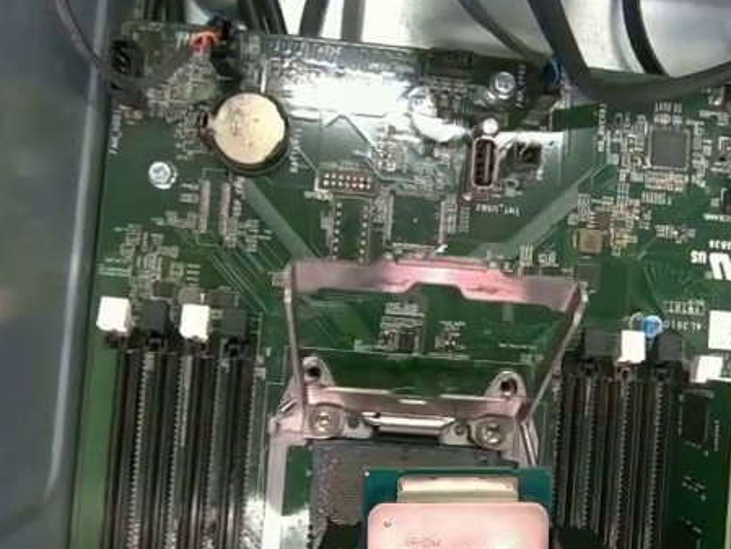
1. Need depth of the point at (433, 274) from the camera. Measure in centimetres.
It's 18.6 centimetres away.
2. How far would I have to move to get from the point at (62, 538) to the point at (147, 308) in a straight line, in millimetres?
Approximately 70 millimetres.
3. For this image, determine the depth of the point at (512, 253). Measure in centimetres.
Looks like 18.7 centimetres.
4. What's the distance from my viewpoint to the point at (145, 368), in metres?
Depth: 0.181 metres.
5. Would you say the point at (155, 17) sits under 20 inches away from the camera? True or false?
True.
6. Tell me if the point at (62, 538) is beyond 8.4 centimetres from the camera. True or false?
True.
